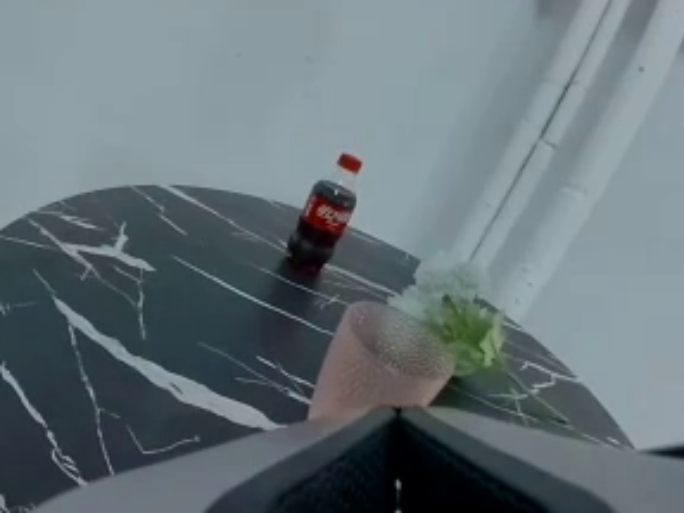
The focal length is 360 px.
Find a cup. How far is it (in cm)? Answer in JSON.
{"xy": [376, 359], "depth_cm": 19.3}
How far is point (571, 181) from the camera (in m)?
0.724
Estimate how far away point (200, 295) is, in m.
0.315
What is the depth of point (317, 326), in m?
0.366
